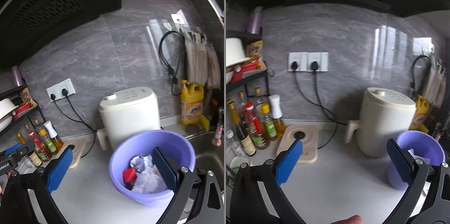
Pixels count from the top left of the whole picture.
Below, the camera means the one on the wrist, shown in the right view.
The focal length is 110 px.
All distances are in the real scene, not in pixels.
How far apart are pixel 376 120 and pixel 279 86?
0.445m

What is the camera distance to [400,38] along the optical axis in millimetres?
377

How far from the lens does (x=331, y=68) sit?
43.7 cm

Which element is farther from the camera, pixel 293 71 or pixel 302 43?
pixel 293 71

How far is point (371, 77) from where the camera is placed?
476mm

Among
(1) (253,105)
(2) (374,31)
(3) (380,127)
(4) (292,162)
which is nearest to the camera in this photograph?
(4) (292,162)

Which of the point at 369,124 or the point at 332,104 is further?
the point at 332,104

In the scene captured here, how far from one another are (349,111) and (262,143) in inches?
17.98

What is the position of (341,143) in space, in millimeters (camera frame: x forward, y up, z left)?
(488, -147, -15)

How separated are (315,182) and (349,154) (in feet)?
0.624

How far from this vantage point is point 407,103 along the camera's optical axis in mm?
317

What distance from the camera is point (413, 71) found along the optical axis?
0.464m

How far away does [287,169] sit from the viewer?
0.074m

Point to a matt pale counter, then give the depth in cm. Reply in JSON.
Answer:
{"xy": [337, 181], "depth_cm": 31.2}

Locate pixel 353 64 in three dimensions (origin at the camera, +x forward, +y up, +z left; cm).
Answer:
(43.7, 21.3, -6.9)

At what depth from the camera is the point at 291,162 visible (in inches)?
3.27

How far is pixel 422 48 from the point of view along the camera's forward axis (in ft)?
1.304

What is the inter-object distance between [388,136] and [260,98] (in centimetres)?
57.9
